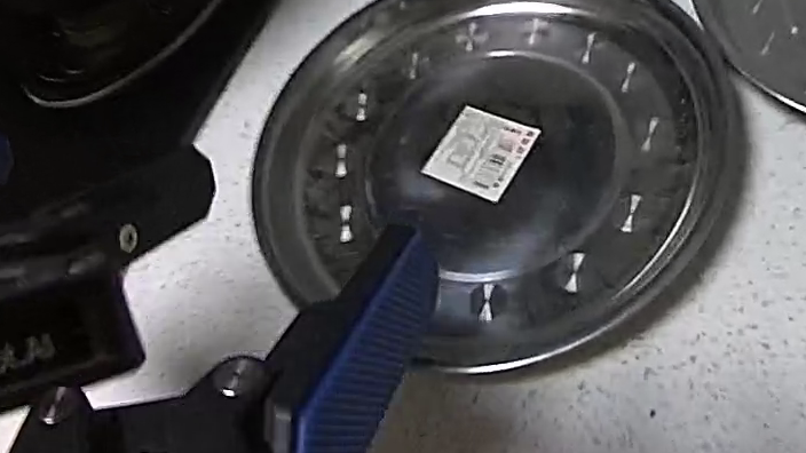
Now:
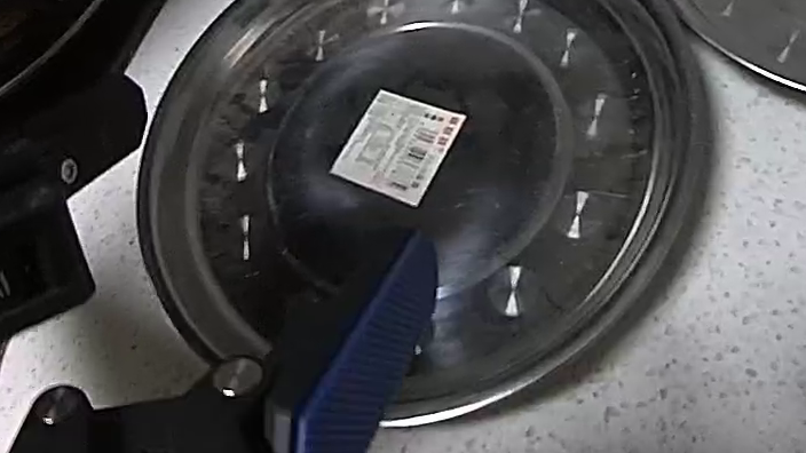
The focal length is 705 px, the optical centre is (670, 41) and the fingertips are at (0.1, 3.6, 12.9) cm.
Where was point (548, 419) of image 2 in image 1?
[597, 375]
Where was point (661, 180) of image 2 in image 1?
[700, 188]
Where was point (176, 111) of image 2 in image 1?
[287, 113]
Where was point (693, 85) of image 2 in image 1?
[731, 111]
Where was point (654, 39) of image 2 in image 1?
[700, 72]
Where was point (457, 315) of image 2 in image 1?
[523, 291]
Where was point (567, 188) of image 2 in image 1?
[623, 192]
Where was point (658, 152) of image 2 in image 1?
[699, 165]
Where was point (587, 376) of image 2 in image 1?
[631, 342]
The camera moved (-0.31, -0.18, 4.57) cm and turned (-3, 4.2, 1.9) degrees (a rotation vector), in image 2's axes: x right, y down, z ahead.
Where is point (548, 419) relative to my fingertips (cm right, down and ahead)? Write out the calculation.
In image 1: (597, 375)
Lens distortion: too large to triangulate
Depth by eye ≈ 15.6 cm
Right of the camera ≈ -3.0 cm
Down from the camera ≈ 9.4 cm
From the fingertips = (right, down, depth) - fingertips = (-3.0, 9.4, 15.6) - (0.1, 3.6, 12.9) = (-3.1, 5.8, 2.7) cm
Would the fingertips close on that exact spot? no
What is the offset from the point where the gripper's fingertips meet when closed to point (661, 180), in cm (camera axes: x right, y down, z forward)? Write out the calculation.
In image 1: (700, 188)
Lens distortion: small
With the camera's turn undone = (700, 188) rotated by (3, -4.2, -1.9) degrees = (652, 150)
Disparity in y = 150 - 180 = -30 px
Pixels from centre = 150 - 41 = 109 px
Depth = (focal length · move down - pixels from centre · move ahead) / disparity = (705 · (-0.18) - 109 · 4.57) / (-30) = (-126.9 - 498.13) / (-30) = -625.03 / (-30) = 20.8 cm
Right of the camera = (x - centre x) · depth / focal length = (661 - 670) · 20.8 / 705 = -0.3 cm
Down from the camera = (y - centre y) · depth / focal length = (180 - 41) · 20.8 / 705 = 4.1 cm
From the fingertips = (right, down, depth) - fingertips = (-0.3, 4.1, 20.8) - (0.1, 3.6, 12.9) = (-0.4, 0.5, 7.9) cm
Would the fingertips close on that exact spot? no
